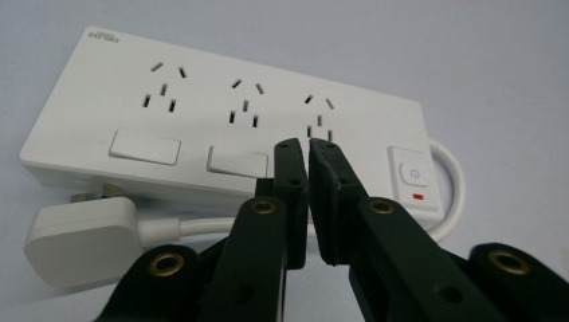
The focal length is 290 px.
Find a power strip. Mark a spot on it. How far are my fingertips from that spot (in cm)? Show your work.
Where the fingertips would meet: at (310, 166), depth ≈ 11.2 cm
Power strip: at (167, 117), depth ≈ 14.7 cm
Ahead = object depth - fingertip depth = 14.7 - 11.2 = 3.5 cm
Right of the fingertips ≈ -6.9 cm
Down from the fingertips ≈ -2.4 cm
Total distance = √(ahead² + right² + down²) = √(3.5² + (-6.9)² + (-2.4)²) = 8.1 cm
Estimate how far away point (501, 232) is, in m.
0.202
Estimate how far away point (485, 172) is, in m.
0.223
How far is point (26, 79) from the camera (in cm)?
16.0
